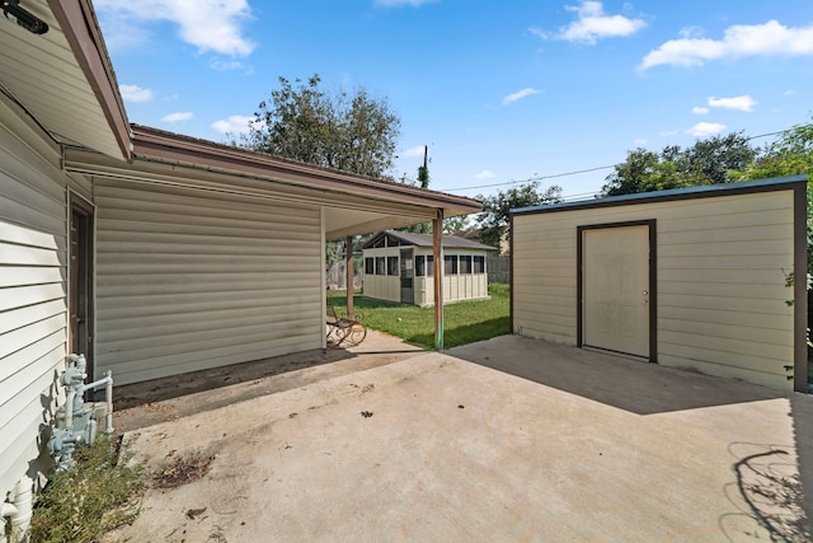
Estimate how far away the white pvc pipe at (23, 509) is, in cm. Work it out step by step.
Endpoints: (26, 475), (20, 542)
True size ≈ 31.2 cm
Apparent size = √((26 - 20)² + (542 - 475)²) = 67 px
Focal length ≈ 330 px
Distance = focal length · true size / apparent size = 330 · 31.2 / 67 = 153.7 cm
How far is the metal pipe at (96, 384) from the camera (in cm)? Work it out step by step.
Endpoints: (80, 389), (111, 374)
True size ≈ 26.8 cm
Apparent size = √((111 - 80)² + (389 - 374)²) = 34 px
Distance = focal length · true size / apparent size = 330 · 26.8 / 34 = 260.1 cm
